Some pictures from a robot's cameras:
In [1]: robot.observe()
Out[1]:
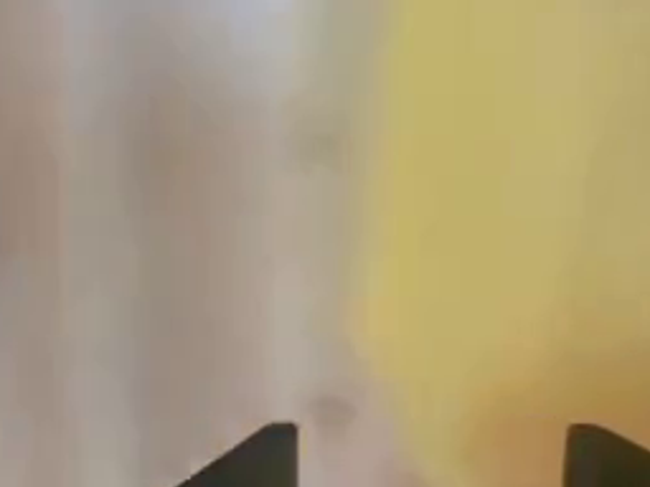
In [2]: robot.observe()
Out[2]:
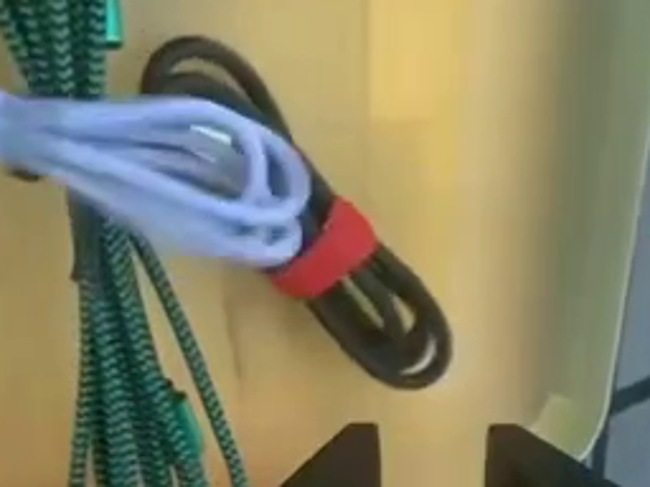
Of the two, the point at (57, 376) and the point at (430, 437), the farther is the point at (430, 437).
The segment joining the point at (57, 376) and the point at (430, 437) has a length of 10.8 centimeters.
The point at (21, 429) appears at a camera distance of 20.9 centimeters.
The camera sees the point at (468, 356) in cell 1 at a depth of 23.6 centimeters.
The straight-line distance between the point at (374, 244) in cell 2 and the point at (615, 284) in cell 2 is 7.5 centimeters.
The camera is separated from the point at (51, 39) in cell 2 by 15.5 centimeters.
